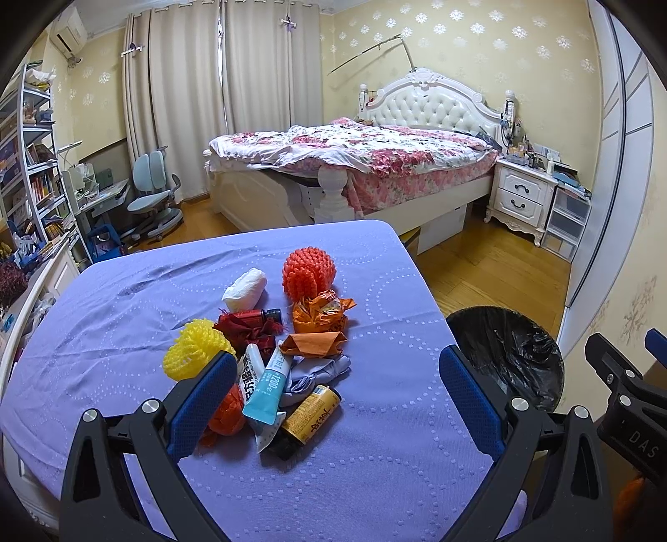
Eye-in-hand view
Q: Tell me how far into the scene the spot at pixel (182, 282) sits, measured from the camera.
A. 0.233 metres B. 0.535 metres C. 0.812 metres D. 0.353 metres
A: D
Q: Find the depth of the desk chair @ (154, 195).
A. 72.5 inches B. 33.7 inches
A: A
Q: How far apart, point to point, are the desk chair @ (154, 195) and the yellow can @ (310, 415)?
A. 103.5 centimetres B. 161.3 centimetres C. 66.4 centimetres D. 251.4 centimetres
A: D
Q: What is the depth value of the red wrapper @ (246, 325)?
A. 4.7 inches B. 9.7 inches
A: B
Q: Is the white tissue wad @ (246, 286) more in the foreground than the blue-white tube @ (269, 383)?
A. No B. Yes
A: A
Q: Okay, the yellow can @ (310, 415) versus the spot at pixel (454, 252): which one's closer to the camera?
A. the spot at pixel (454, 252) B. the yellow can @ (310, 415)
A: B
